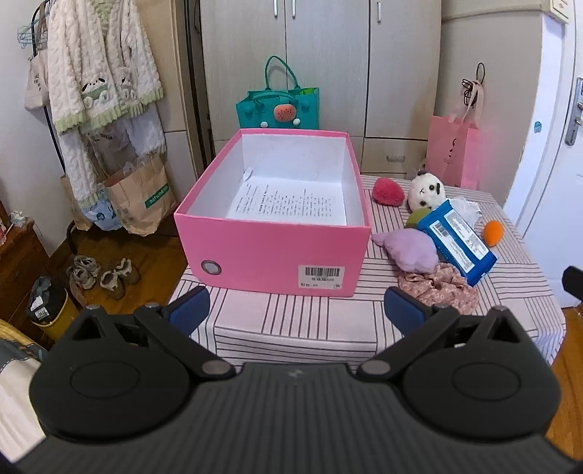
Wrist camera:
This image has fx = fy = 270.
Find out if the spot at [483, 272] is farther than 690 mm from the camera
no
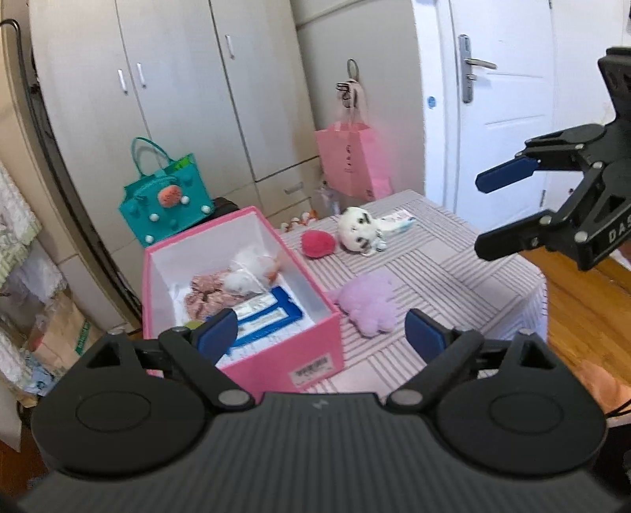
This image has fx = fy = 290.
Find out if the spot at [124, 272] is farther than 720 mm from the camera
yes
